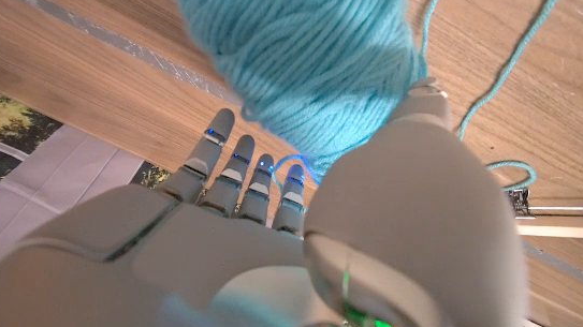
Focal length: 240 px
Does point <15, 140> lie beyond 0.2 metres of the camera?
yes

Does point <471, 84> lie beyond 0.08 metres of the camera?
yes

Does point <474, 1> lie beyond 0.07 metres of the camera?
yes

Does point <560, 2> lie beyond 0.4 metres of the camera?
no

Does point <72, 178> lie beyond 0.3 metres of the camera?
yes

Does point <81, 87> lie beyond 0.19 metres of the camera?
yes

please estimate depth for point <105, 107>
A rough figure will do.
about 0.35 metres

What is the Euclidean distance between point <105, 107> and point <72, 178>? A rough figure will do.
about 0.15 metres

